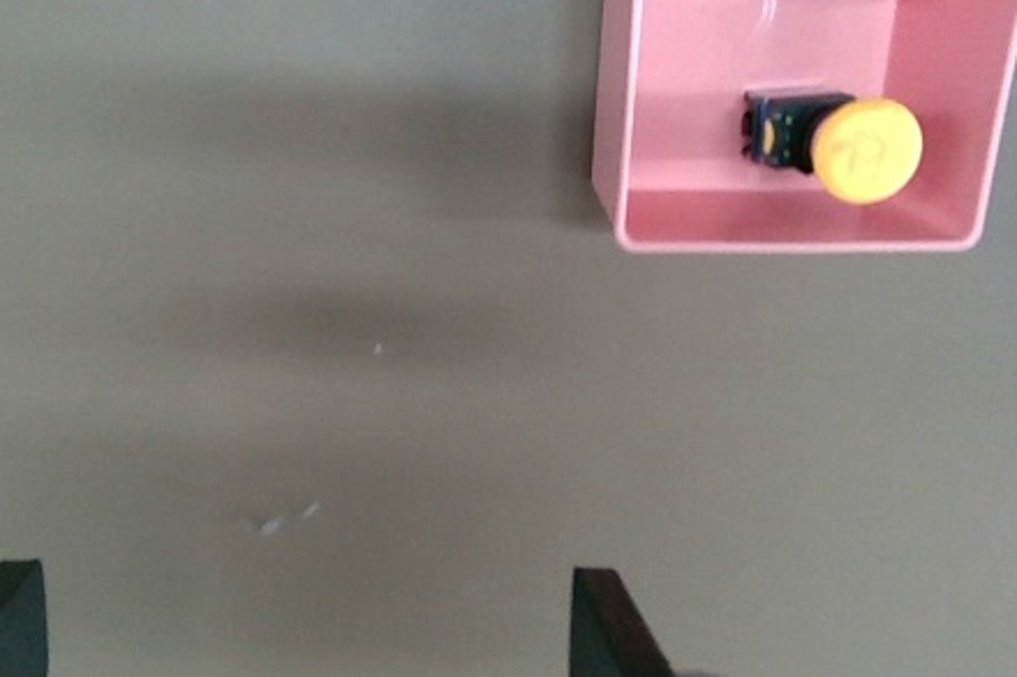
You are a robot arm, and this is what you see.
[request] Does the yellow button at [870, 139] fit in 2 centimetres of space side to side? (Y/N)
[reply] N.
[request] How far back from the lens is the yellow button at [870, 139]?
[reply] 32.3 centimetres.
